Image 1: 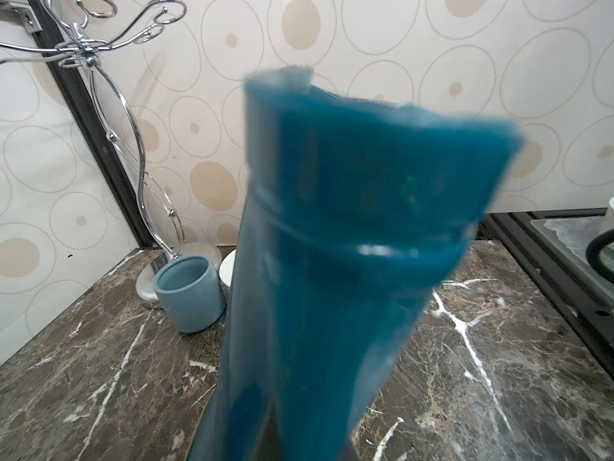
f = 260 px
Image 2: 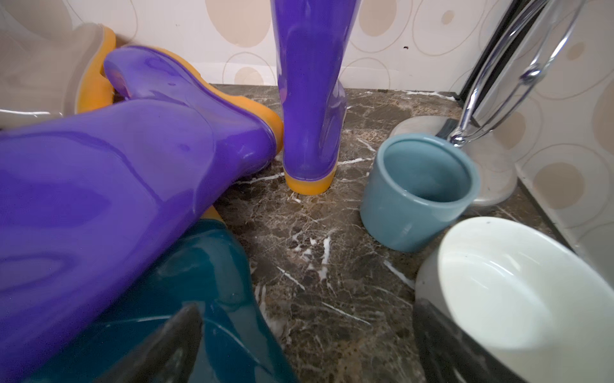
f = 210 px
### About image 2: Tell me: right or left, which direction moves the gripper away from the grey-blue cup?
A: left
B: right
A: left

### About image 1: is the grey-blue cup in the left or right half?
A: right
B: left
B: left

